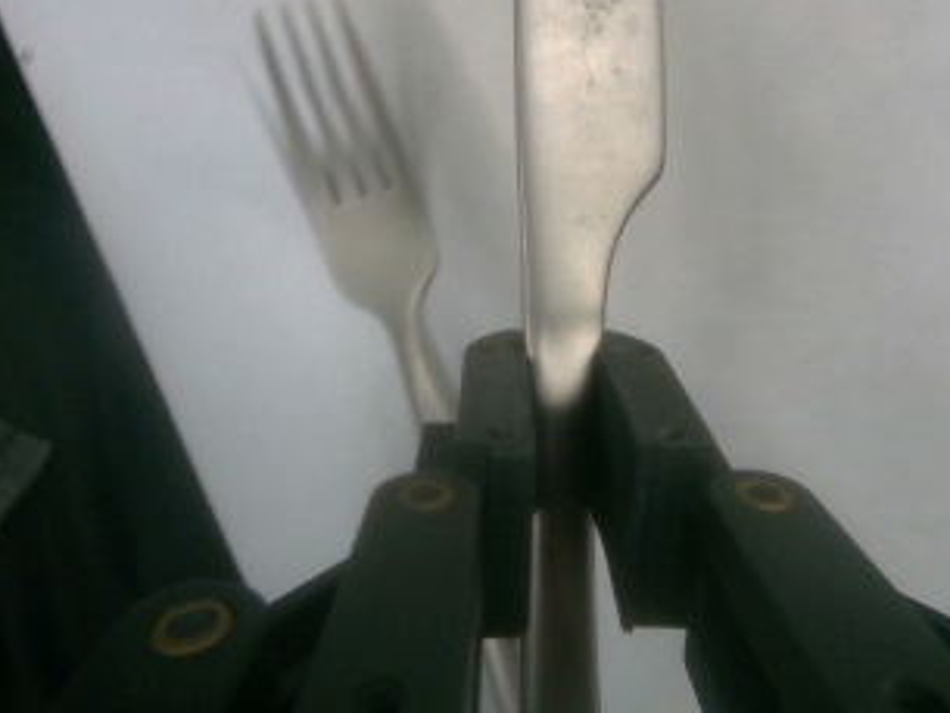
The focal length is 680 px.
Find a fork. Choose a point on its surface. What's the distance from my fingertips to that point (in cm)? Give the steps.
Where the fingertips would meet: pixel (550, 379), depth ≈ 11.2 cm
Fork: pixel (344, 160), depth ≈ 15.3 cm
Forward = object depth - fingertip depth = 15.3 - 11.2 = 4.1 cm
Right of the fingertips ≈ -4.3 cm
Down from the fingertips ≈ -4.7 cm
Distance = √(forward² + right² + down²) = √(4.1² + (-4.3)² + (-4.7)²) = 7.6 cm
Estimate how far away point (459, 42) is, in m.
0.158
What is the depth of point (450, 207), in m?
0.152
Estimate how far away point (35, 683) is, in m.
0.192
